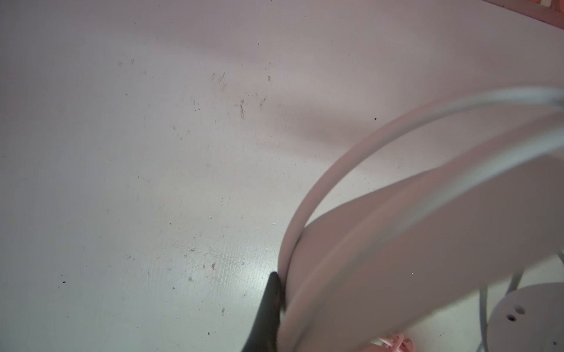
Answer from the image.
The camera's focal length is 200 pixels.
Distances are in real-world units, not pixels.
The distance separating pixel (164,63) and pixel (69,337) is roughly 14.0 in.
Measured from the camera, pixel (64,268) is 9.9 in away.
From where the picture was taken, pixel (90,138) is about 9.4 in away.
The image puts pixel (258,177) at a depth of 10.4 in.
